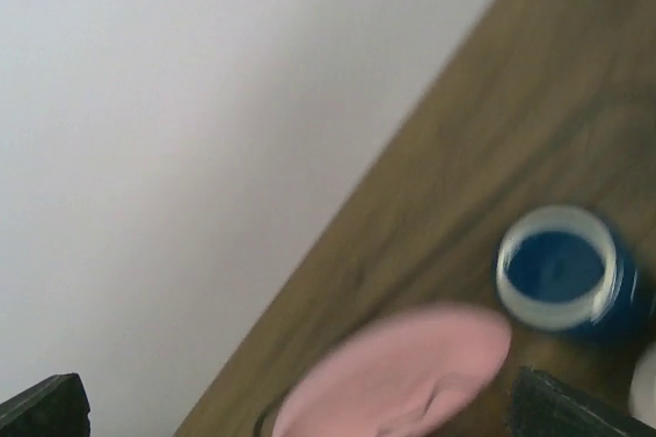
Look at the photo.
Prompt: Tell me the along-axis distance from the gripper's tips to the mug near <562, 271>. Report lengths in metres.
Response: 0.180 m

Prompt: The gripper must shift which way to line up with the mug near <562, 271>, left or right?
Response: right

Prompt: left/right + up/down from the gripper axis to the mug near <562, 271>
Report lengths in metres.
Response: 0.171 m to the right; 0.071 m down

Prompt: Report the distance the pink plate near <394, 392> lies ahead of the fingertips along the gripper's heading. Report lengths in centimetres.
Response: 20.5 cm

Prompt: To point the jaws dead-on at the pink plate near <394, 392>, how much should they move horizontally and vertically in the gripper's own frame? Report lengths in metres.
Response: 0.080 m to the right; 0.197 m down

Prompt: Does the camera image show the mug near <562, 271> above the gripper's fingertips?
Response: yes

